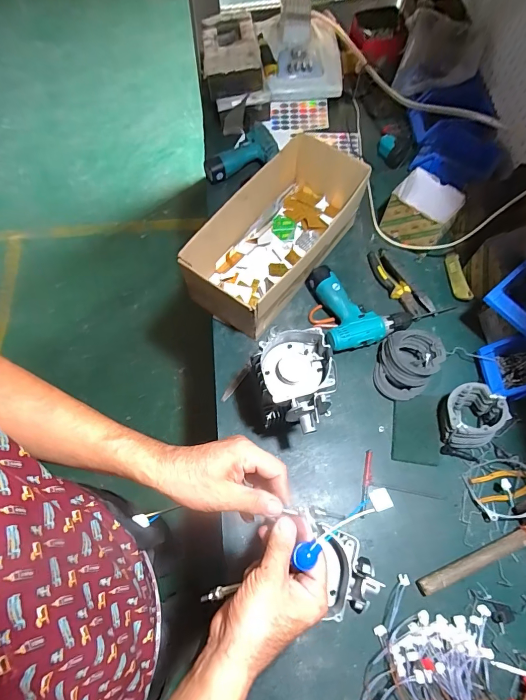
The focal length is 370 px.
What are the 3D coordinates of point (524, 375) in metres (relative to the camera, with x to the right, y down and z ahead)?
(0.531, 0.065, 0.767)

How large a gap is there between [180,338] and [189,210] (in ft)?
2.249

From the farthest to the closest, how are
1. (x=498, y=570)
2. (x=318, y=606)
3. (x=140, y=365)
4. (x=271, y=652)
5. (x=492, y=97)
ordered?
1. (x=140, y=365)
2. (x=492, y=97)
3. (x=498, y=570)
4. (x=318, y=606)
5. (x=271, y=652)

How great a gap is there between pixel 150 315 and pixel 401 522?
4.522ft

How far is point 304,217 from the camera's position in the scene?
3.170 feet

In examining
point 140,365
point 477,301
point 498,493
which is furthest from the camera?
point 140,365

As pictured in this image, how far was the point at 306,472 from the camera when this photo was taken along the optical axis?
2.271 feet

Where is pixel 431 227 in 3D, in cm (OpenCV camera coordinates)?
(36.5, -25.2, 87.7)

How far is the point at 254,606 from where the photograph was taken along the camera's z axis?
27.1 cm

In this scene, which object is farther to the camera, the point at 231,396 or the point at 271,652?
the point at 231,396

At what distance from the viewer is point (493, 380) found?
757 mm

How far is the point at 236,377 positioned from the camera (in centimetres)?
78.6

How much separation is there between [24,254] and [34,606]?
6.382 ft

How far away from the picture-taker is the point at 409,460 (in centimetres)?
70.3

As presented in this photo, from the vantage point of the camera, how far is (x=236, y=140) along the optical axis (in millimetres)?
1113

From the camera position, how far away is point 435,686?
52.0 centimetres

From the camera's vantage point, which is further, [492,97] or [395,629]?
[492,97]

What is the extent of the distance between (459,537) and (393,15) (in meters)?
1.439

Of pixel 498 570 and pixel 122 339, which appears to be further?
pixel 122 339

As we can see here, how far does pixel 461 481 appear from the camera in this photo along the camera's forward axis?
0.685 metres

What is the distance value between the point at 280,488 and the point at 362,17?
1437 millimetres

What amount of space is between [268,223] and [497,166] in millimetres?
557

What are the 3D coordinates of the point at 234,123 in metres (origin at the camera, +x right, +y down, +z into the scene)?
(-0.086, -0.610, 1.157)
